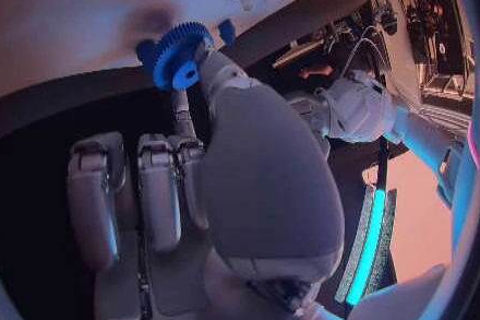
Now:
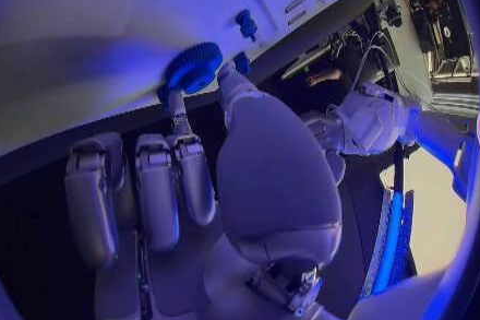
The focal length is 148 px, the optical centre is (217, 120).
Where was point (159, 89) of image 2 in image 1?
[138, 46]
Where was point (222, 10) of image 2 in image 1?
out of view
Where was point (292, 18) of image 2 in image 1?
out of view
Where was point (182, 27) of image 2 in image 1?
out of view
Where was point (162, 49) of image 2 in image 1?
out of view
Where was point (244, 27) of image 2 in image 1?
out of view
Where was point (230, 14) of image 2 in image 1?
out of view
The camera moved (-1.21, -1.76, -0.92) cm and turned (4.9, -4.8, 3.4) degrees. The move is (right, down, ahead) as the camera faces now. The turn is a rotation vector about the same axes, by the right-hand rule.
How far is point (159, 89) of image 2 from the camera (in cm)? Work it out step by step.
Same point in image 1: (138, 46)
Lens distortion: too large to triangulate
Depth by eye: about 16.2 cm
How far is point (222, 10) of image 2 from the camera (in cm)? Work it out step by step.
Same point in image 1: out of view, so can't triangulate
Depth by eye: about 9.9 cm
